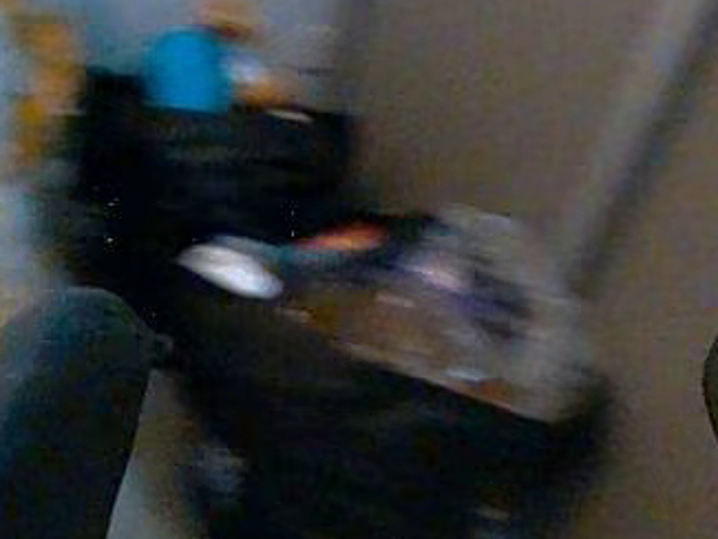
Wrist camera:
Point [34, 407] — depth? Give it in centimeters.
7 centimeters from the camera.
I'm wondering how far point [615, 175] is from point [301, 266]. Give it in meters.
Estimated: 0.33 meters.
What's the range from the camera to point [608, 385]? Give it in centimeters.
It's about 96 centimeters away.
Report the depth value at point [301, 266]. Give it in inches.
It's roughly 37 inches from the lens.
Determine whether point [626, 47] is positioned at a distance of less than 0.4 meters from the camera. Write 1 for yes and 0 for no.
0
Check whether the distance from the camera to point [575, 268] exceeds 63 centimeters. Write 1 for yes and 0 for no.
1
